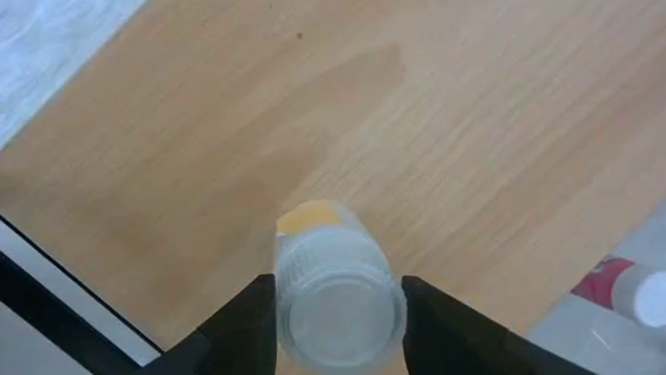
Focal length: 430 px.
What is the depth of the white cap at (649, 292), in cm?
27.6
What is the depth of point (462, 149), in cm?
16.6
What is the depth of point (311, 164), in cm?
16.0
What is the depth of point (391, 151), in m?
0.163
